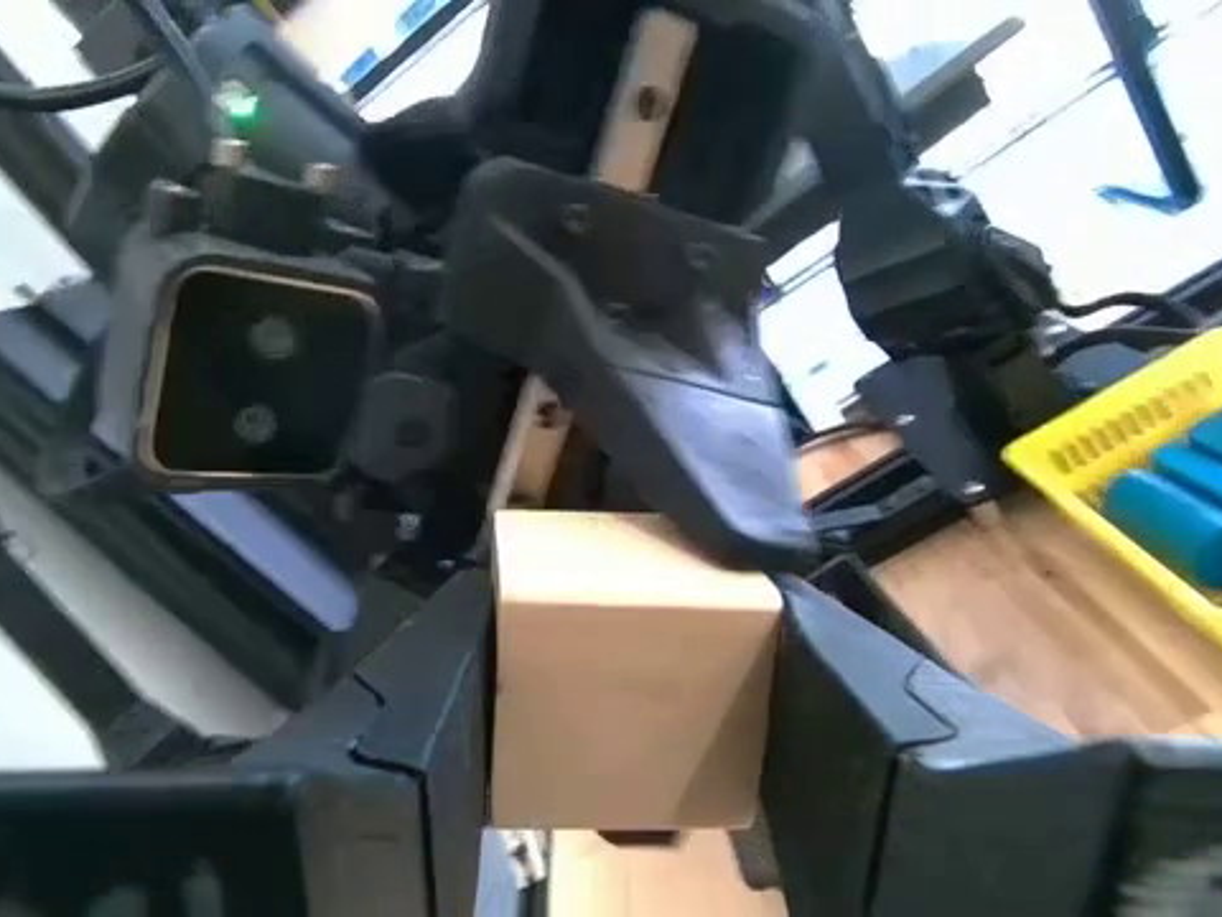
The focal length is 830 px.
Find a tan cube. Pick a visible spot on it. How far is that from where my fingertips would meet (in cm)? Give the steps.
Where the fingertips would meet: at (613, 600), depth ≈ 10.9 cm
Tan cube: at (632, 627), depth ≈ 8.7 cm
Forward = object depth − fingertip depth = 8.7 − 10.9 = -2.2 cm
Right of the fingertips ≈ 0.0 cm
Down from the fingertips ≈ -0.1 cm
Total distance = √(forward² + right² + down²) = √((-2.2)² + 0.0² + (-0.1)²) = 2.2 cm
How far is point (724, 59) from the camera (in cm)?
15.1
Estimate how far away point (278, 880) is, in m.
0.039
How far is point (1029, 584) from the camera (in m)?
0.417
